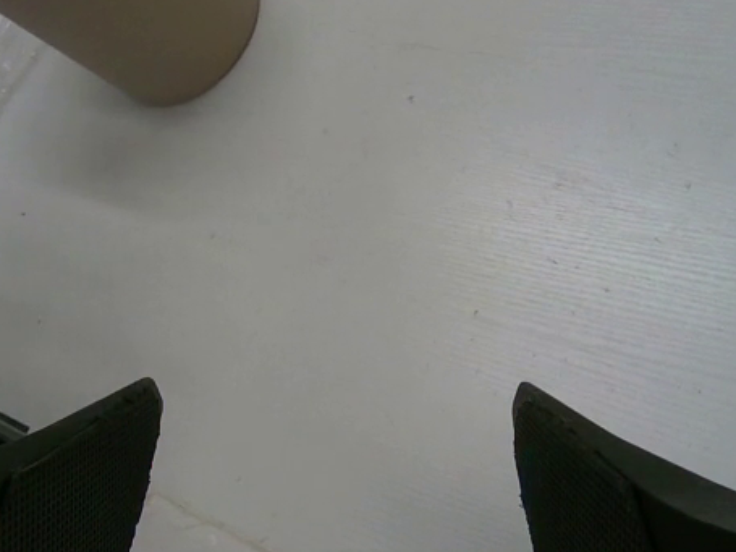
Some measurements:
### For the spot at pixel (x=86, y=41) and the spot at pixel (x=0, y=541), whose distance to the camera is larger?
spot at pixel (x=86, y=41)

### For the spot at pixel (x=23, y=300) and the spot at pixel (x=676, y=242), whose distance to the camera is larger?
spot at pixel (x=23, y=300)

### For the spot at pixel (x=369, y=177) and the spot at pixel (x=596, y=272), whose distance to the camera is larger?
spot at pixel (x=369, y=177)

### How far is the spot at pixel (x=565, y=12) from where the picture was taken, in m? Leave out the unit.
0.448

